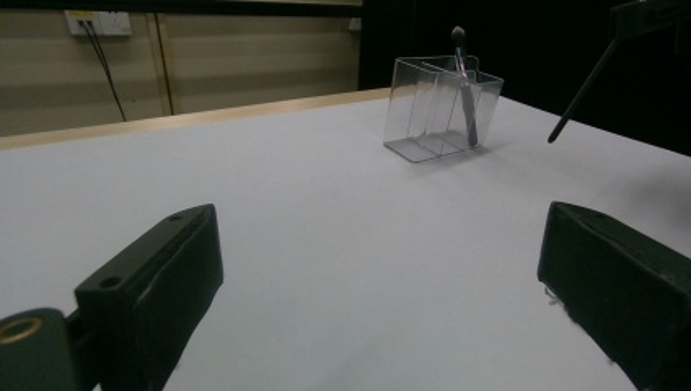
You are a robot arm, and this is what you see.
What is the distance between the camera and the organizer at pixel 424,106? 36.4 cm
Give me the depth of the surface at 308,79. 174.6 cm
Please tell me the depth of the surface at 64,33 as seen from the camera. 110.7 cm
Is the surface at 432,131 nearer than 90 cm to the camera or not? Return a boolean. True
What depth does the camera see the surface at 448,272 at? 25.3 cm
